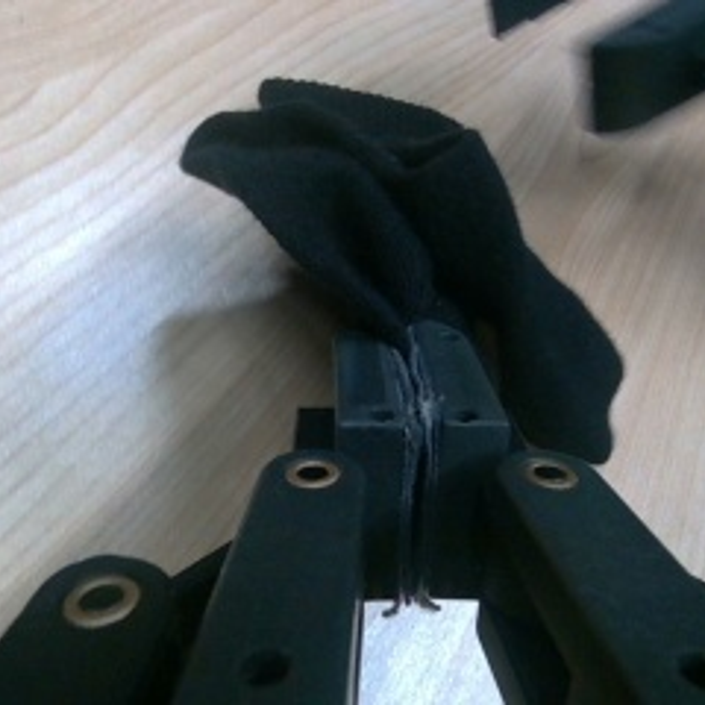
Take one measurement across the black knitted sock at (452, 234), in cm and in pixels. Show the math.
Physical size ≈ 3.8 cm
Edges: (372, 328), (502, 177)
Size in the image = sqrt((502 - 372)^2 + (328 - 177)^2) = 199 px
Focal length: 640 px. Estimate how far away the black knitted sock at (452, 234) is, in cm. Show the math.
Distance from the camera = focal length * physical size / size in the image = 640 * 3.8 / 199 = 12.2 cm
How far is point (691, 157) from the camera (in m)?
0.28
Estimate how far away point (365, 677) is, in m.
0.12
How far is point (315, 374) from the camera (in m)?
0.15
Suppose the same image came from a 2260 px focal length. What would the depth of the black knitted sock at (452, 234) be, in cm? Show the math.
Distance from the camera = focal length * physical size / size in the image = 2260 * 3.8 / 199 = 43.2 cm
